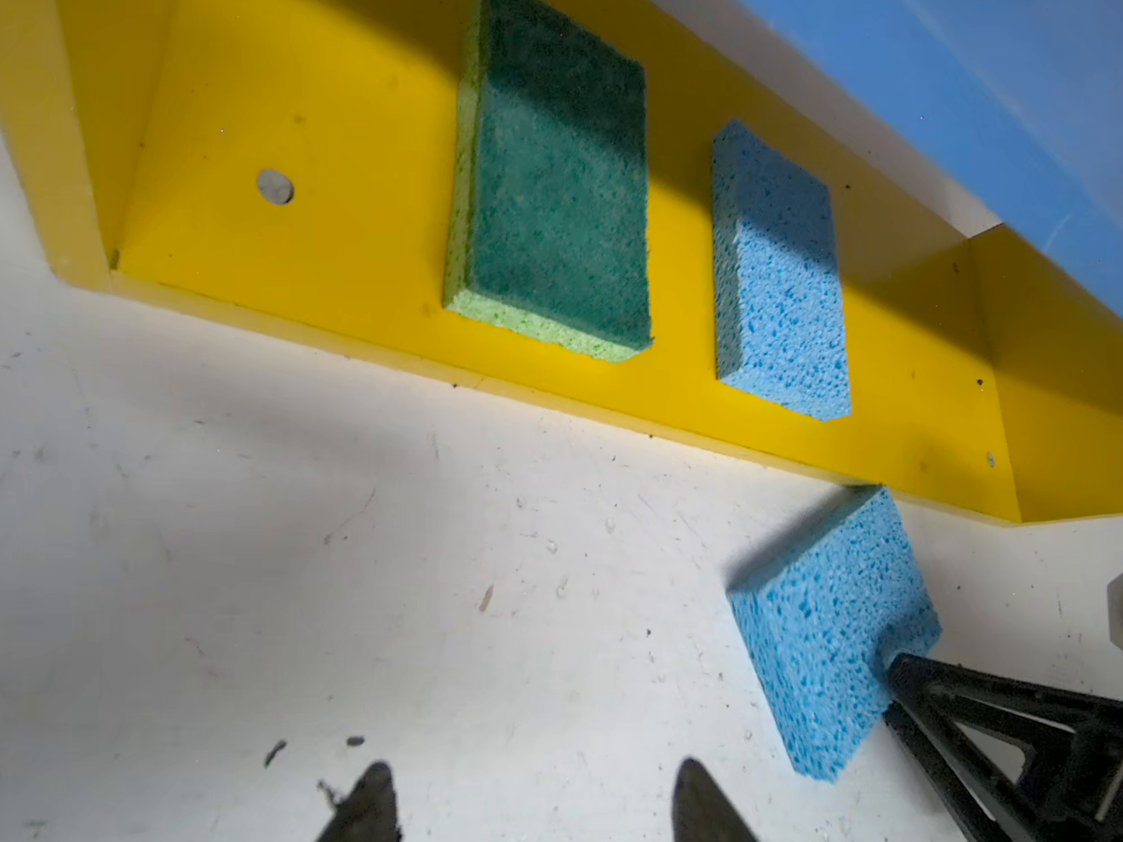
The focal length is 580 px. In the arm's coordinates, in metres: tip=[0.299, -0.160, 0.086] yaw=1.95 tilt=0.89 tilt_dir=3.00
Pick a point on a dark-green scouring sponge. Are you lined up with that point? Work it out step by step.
Dark-green scouring sponge: at (553, 180)
Where the gripper would land if lowered vertically: (377, 727)
Error right in the picture ≈ 0.037 m
Error up in the picture ≈ 0.158 m
Picture right, in the arm's axes = (cos(yaw), sin(yaw)) = (cos(1.95), sin(1.95)) = (-0.370, 0.929)
Picture up, in the arm's axes = (-sin(yaw), cos(yaw)) = (-0.929, -0.370)
Move = error right · picture right + error up · picture up = 0.037 · (-0.370, 0.929) + 0.158 · (-0.929, -0.370) = (-0.160, -0.024) m
Target = tip + move = (0.299, -0.160) + (-0.160, -0.024) = (0.139, -0.184) m
Length of the move = √((-0.160)² + (-0.024)²) = 0.162 m
Lined up (within 0.02 m)? 0.162 ≥ 0.02, so no
